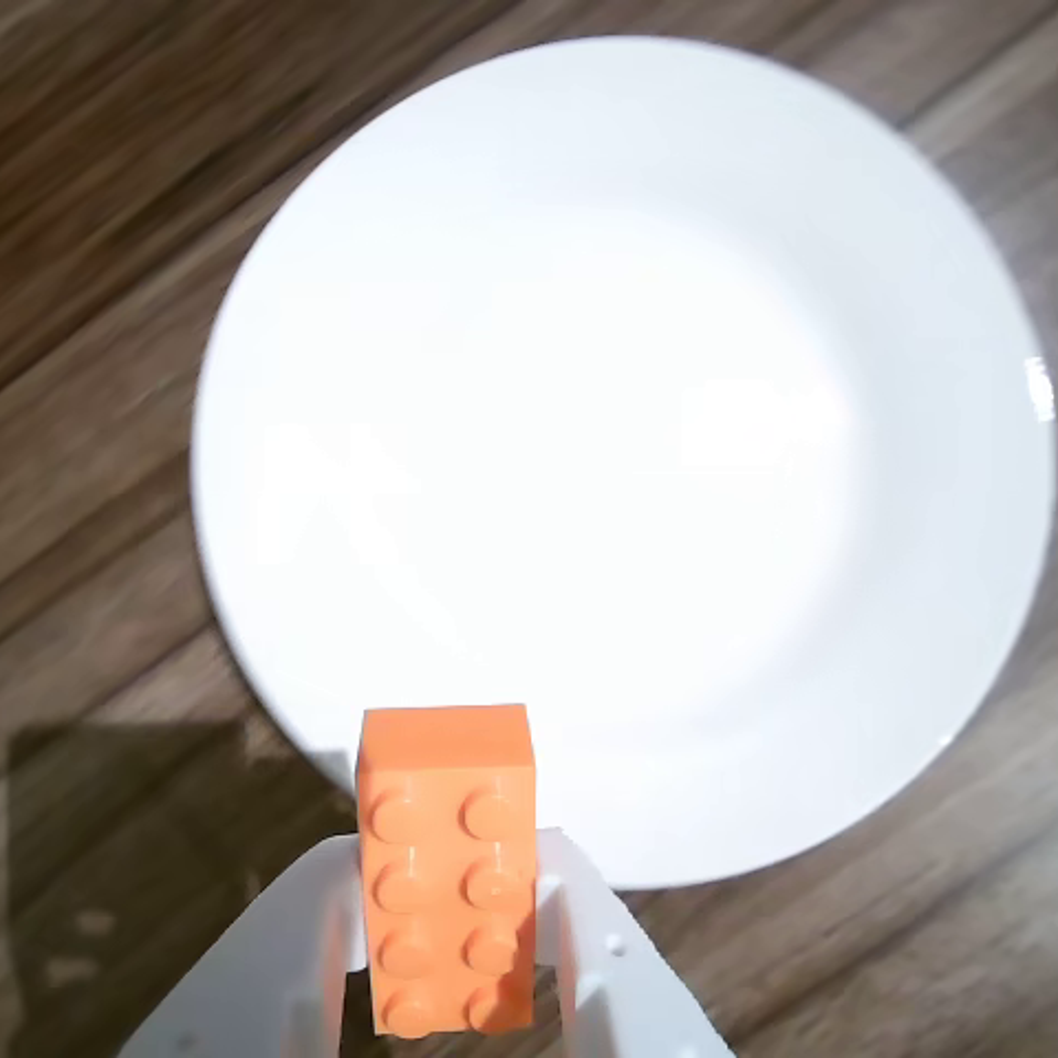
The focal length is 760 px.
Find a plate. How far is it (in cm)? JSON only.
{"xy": [668, 287], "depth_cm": 18.2}
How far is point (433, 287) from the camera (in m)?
0.182
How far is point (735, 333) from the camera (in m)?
0.180
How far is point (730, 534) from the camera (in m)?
0.174
